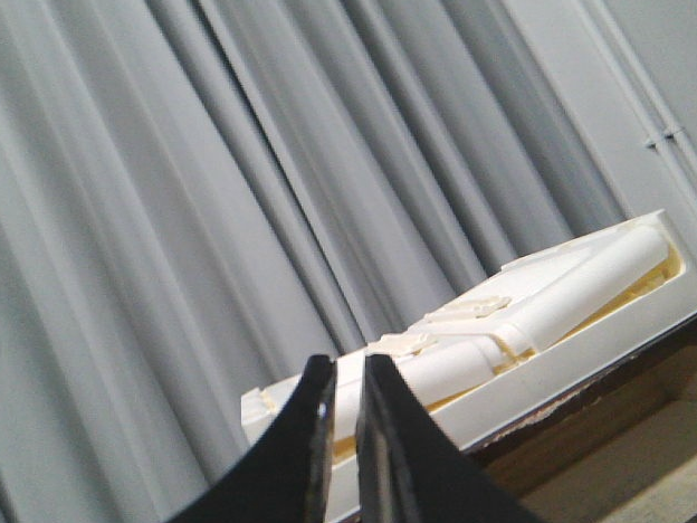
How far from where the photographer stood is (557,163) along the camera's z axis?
1107 millimetres

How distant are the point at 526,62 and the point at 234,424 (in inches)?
34.59

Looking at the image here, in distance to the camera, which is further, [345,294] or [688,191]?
[688,191]

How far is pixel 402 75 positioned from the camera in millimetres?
987

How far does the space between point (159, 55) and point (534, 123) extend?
0.720 metres

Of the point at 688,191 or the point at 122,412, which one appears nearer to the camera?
the point at 122,412

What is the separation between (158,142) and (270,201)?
0.669ft

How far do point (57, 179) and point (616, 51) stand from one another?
1051mm

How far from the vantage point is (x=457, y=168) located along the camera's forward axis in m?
0.980

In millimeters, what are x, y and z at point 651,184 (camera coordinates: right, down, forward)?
(599, -152, 1092)

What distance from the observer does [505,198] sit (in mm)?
1045

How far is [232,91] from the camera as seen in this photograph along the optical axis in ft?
2.937

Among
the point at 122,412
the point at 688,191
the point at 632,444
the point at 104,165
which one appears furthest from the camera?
the point at 688,191

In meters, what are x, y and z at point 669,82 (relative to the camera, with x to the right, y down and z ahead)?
(0.632, -0.353, 1.080)

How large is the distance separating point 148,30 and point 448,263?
0.625m

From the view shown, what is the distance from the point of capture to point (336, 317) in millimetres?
876

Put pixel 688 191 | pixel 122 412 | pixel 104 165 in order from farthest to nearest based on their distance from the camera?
pixel 688 191 > pixel 104 165 > pixel 122 412

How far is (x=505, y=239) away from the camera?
986mm

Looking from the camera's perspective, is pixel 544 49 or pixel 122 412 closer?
pixel 122 412

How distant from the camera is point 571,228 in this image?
1.090 m

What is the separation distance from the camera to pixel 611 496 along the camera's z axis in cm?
37.7

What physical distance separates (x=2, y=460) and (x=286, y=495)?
851 millimetres

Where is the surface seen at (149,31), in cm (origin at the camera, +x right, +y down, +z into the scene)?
(-31.9, -36.8, 87.4)
